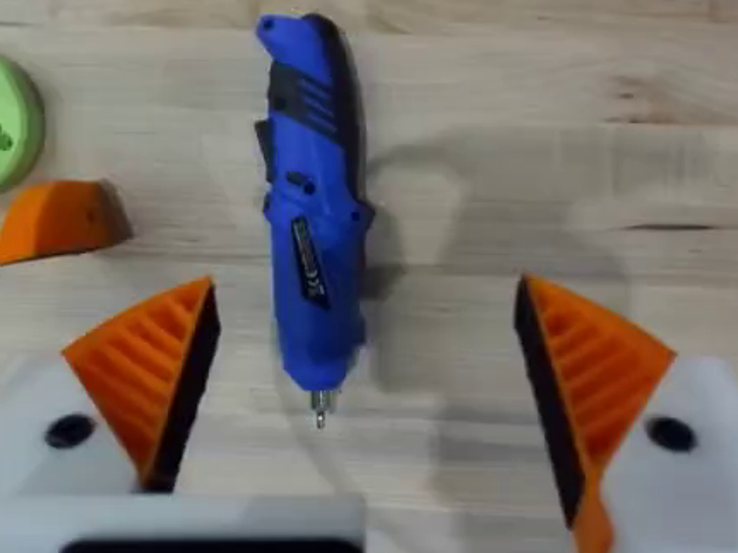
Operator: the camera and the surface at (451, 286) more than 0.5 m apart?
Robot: No.
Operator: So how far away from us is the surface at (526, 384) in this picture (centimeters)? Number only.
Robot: 37.6
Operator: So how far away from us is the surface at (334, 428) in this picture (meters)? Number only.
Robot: 0.384
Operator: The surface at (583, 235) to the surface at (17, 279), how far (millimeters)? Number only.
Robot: 339
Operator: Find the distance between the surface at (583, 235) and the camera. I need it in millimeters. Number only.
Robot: 366
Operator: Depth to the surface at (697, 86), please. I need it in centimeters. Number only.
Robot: 35.5
